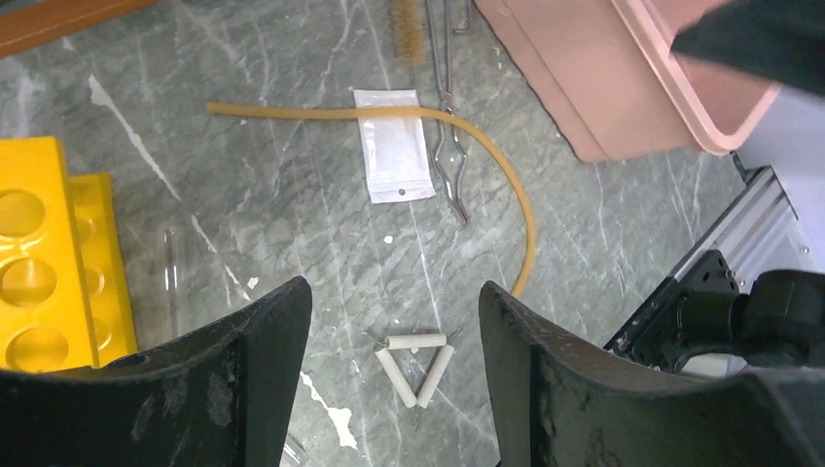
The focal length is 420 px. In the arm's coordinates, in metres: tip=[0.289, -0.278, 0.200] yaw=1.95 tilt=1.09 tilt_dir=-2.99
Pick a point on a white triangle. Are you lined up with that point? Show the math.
White triangle: at (415, 365)
Going straight down, the gripper lands at: (303, 292)
Error right in the image ≈ 0.097 m
Error up in the image ≈ -0.059 m
Image right, in the arm's axes = (cos(yaw), sin(yaw)) = (cos(1.95), sin(1.95)) = (-0.370, 0.929)
Image up, in the arm's axes = (-sin(yaw), cos(yaw)) = (-0.929, -0.370)
Move = error right × image right + error up × image up = 0.097 × (-0.370, 0.929) + (-0.059) × (-0.929, -0.370) = (0.019, 0.112) m
Target = tip + move = (0.289, -0.278) + (0.019, 0.112) = (0.308, -0.166) m
Length of the move = √(0.019² + 0.112²) = 0.114 m
Lined up (within 0.02 m)? 0.114 ≥ 0.02, so no
